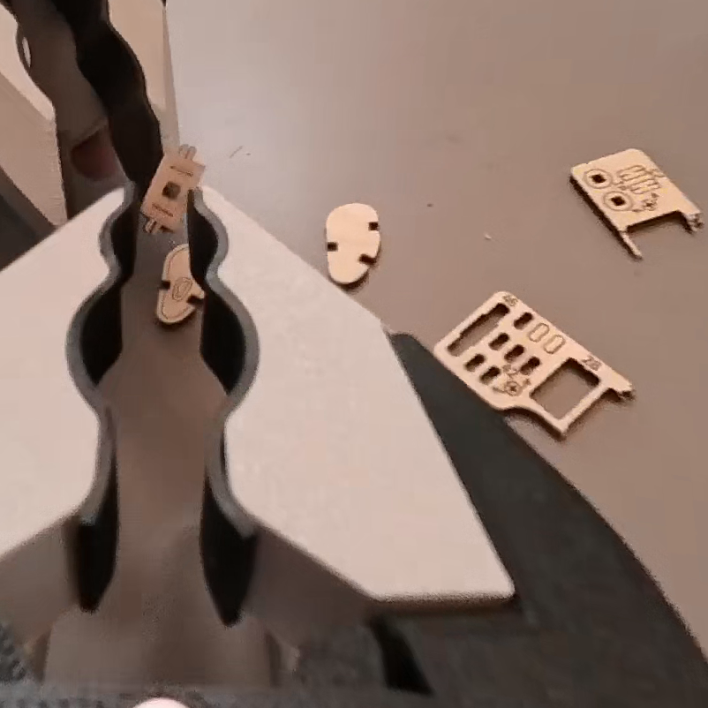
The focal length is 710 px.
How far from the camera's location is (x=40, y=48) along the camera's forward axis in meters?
0.171

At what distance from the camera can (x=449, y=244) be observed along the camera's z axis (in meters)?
0.217

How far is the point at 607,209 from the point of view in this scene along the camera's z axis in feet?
0.726

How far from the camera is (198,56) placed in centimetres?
24.9

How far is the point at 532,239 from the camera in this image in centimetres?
21.9

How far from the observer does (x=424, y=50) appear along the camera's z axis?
0.829 feet

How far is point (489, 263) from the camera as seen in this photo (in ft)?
0.705

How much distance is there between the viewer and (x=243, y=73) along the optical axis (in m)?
0.245
